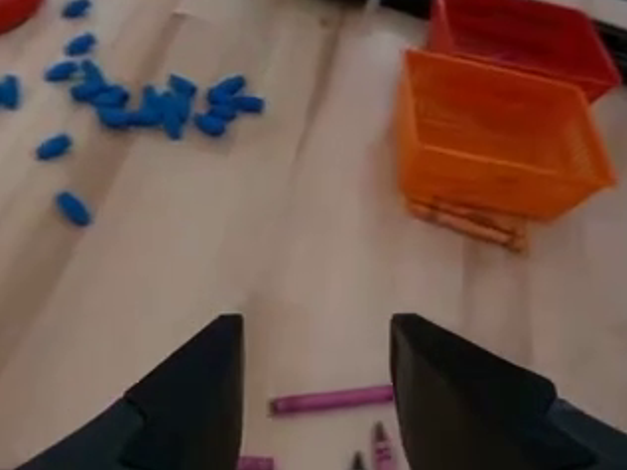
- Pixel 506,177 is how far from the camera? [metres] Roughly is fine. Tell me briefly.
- I'd say 0.46 m.
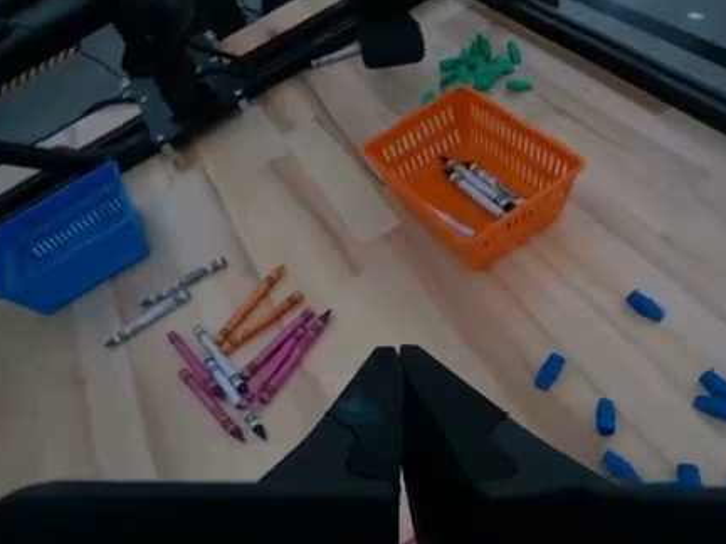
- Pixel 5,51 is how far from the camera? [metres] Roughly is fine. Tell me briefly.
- I'd say 0.87 m.
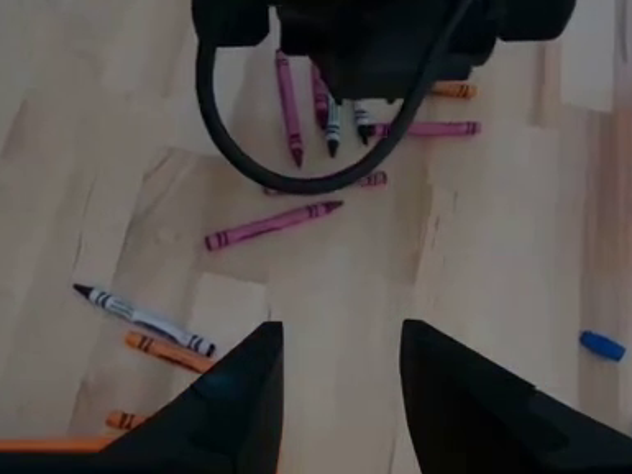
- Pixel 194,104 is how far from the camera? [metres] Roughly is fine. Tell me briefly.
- I'd say 0.36 m.
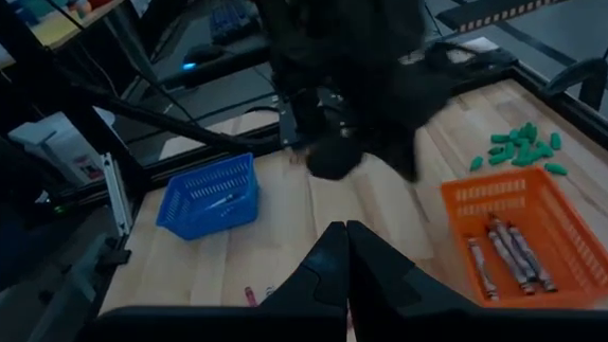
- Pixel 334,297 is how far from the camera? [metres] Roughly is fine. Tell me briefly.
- I'd say 0.06 m.
